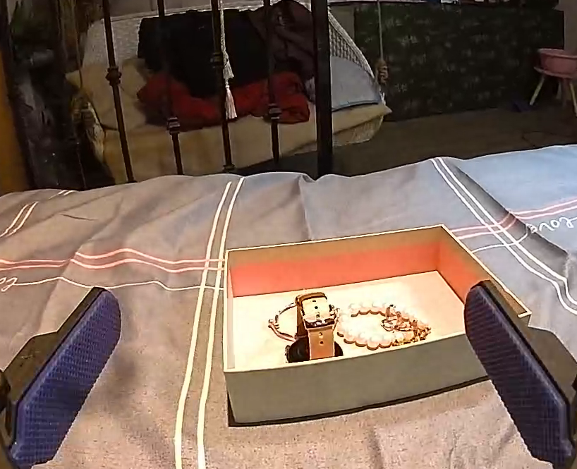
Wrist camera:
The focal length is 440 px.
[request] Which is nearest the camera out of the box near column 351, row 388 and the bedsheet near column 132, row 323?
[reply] The box.
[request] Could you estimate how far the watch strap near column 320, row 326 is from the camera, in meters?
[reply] 0.273 m.
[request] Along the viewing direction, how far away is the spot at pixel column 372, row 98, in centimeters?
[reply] 153.1 cm.
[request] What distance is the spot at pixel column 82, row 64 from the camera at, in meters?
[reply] 1.488 m.
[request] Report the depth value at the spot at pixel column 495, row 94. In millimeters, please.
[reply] 2628 mm.
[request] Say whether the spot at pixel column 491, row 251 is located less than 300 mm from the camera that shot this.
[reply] No.
